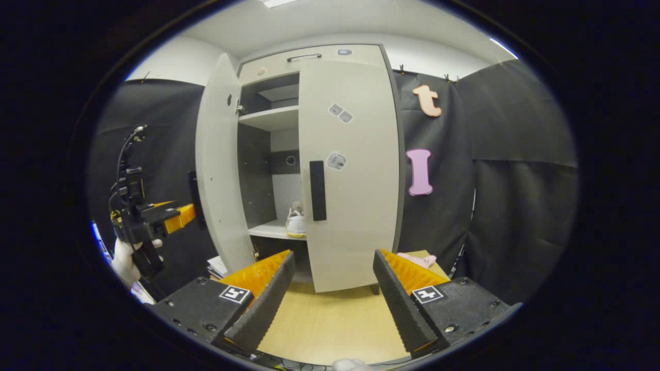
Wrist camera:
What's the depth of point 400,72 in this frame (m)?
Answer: 0.825 meters
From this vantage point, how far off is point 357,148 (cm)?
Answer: 38.6 centimeters
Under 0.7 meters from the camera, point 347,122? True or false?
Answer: true
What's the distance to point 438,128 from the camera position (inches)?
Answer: 33.9 inches
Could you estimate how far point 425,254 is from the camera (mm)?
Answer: 892 millimeters
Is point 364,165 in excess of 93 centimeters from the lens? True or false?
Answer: false
